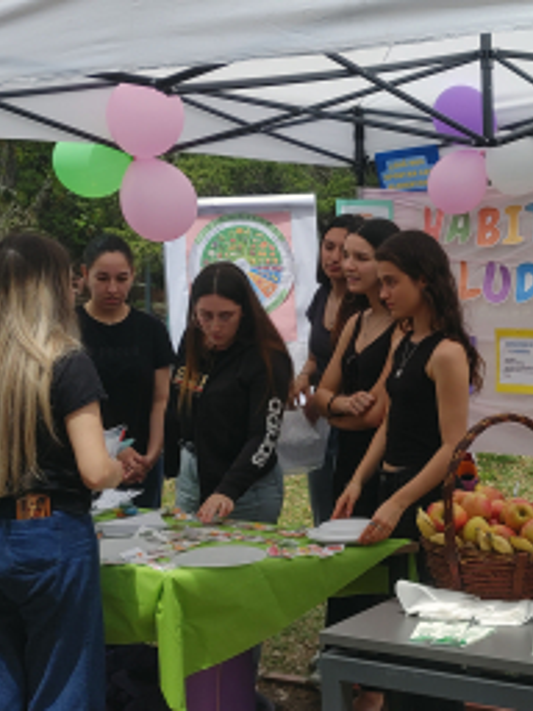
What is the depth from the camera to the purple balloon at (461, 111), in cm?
500.4
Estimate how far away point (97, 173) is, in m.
4.39
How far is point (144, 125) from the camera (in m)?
3.52
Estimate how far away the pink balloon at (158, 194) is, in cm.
372.7
